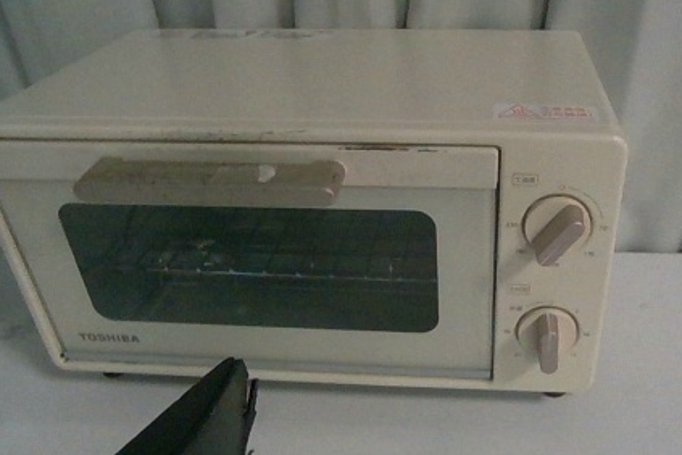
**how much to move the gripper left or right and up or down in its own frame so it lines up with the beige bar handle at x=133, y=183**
left by 6.2 inches, then down by 2.9 inches

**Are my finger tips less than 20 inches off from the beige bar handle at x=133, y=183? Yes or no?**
yes

